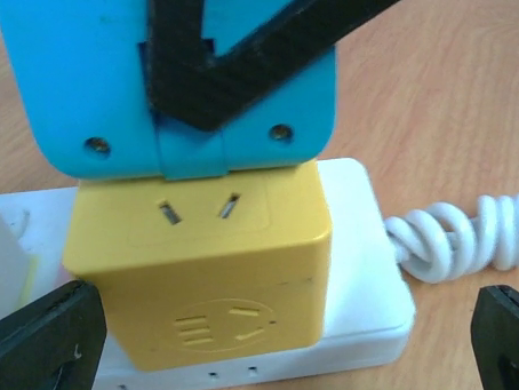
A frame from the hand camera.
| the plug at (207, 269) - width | 52 mm |
